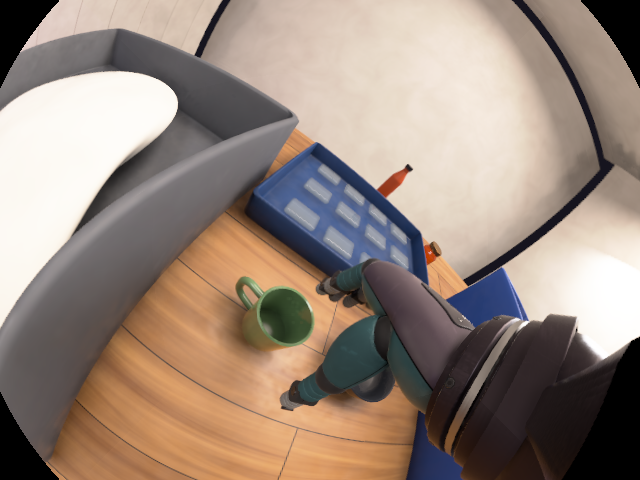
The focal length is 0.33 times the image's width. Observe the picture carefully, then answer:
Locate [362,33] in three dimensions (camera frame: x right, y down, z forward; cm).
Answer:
(41.5, -201.8, 135.9)

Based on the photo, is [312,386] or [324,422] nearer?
[312,386]

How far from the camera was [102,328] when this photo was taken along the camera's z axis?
0.395 feet

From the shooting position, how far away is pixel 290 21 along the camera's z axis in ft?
4.558

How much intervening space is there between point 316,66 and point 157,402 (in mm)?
2526

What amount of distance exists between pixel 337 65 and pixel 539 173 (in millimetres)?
2674

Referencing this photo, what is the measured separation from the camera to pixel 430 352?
0.062m

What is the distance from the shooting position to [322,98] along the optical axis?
1916mm

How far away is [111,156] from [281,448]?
43.3 cm

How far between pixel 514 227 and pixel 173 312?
336.5cm

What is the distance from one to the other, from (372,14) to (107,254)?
2.543 m

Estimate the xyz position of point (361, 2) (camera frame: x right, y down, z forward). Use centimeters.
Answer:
(40.7, -232.7, 111.6)

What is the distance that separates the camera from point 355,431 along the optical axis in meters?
0.251

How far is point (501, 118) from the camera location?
1.406 metres

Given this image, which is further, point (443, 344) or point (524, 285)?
point (524, 285)

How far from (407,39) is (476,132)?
46.63 inches

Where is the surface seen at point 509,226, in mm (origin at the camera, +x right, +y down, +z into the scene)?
(2537, -181, 2060)

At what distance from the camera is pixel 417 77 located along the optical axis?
1.508 metres

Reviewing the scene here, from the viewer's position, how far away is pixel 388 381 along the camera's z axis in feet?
0.990

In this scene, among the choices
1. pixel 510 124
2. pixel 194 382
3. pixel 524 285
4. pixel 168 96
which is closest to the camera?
pixel 194 382

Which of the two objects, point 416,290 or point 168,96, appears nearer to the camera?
point 416,290

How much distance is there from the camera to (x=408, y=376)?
0.207ft

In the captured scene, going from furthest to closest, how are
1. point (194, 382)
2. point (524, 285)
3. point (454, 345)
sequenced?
1. point (524, 285)
2. point (194, 382)
3. point (454, 345)
